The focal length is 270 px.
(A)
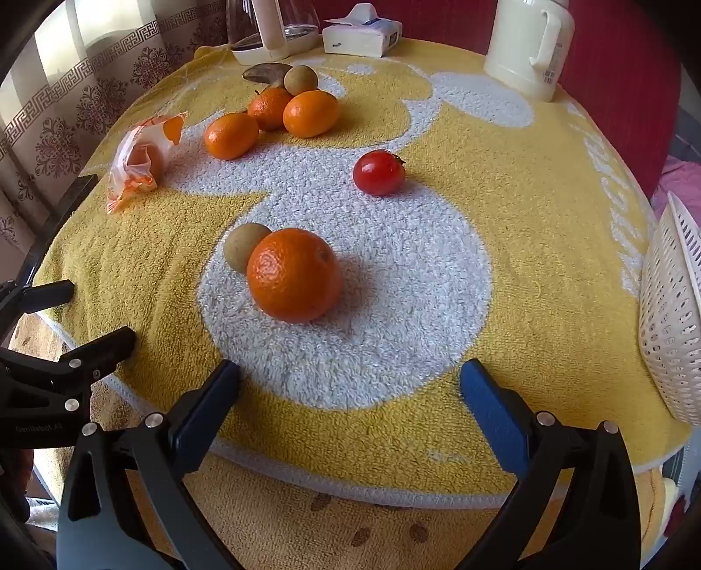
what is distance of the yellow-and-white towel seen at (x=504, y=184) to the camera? About 6.3 inches.
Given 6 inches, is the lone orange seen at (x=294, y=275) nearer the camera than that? Yes.
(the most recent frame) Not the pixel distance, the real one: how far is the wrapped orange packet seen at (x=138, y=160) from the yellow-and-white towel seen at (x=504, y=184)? They're about 10.8 inches apart.
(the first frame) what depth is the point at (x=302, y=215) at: Around 5.9 inches.
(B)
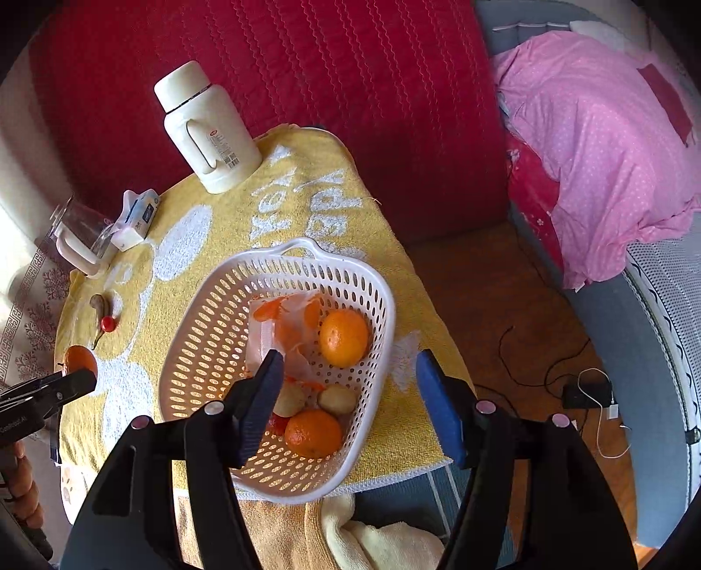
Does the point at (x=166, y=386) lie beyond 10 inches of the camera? No.
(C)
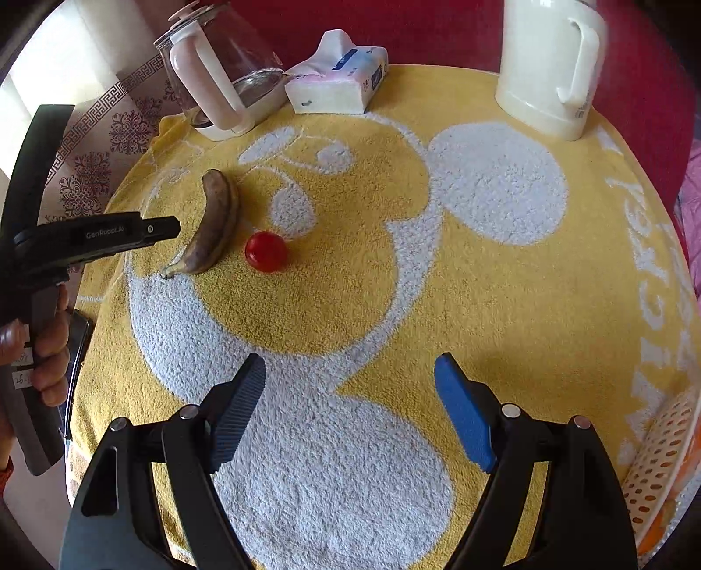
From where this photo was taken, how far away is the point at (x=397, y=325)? Its depth is about 6.3 inches.
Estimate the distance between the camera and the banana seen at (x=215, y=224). I'd estimate 7.8 inches.
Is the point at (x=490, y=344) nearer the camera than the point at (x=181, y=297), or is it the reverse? The point at (x=490, y=344) is nearer the lens.
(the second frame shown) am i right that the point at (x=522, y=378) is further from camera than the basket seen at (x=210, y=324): Yes.
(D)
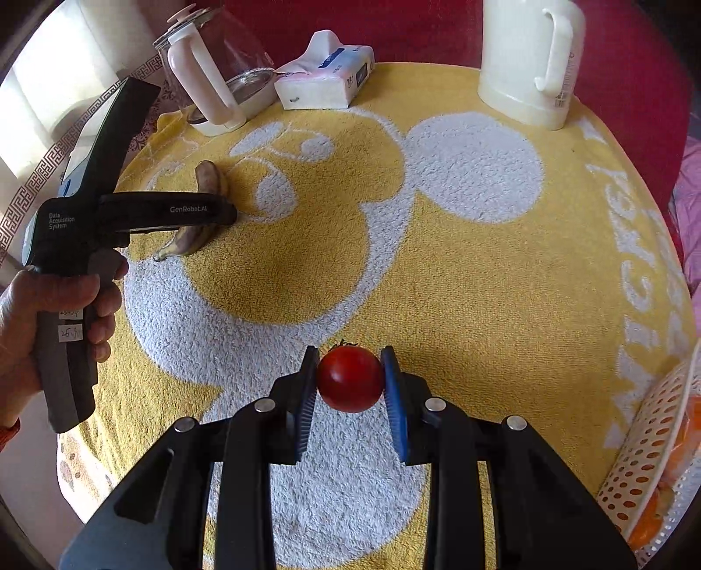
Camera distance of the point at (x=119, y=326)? The camera is 8.0 inches from the point at (x=119, y=326).
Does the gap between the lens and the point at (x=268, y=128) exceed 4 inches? Yes.
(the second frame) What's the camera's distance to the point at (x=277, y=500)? I'd say 4.3 inches.
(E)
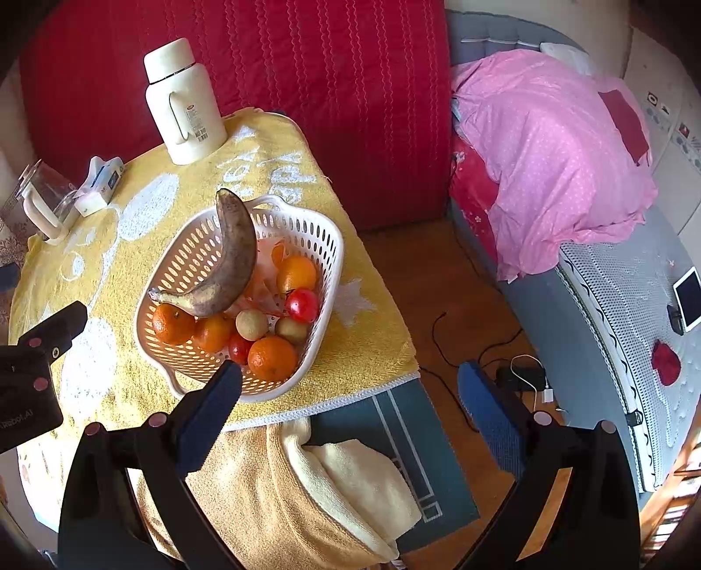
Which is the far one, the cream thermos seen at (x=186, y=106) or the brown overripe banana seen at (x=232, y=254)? It's the cream thermos.
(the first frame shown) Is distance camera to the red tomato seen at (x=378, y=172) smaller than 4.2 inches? No.
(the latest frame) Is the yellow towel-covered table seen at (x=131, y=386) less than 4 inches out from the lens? No.
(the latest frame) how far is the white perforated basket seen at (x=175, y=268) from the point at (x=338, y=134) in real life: Somewhere around 33.8 inches.
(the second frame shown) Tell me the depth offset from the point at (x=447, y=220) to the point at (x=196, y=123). Approximately -29.4 inches.
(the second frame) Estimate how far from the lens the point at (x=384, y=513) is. Its depth is about 5.9 inches.
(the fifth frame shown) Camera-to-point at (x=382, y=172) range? Approximately 40.3 inches.
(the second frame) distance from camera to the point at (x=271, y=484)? Looks like 5.0 inches.
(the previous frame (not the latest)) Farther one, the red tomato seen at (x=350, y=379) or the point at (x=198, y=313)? The point at (x=198, y=313) is the farther one.
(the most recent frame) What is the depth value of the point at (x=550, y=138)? Somewhere near 22.7 inches.
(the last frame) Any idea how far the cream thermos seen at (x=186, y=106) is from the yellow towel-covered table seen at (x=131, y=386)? That's roughly 16.9 inches.
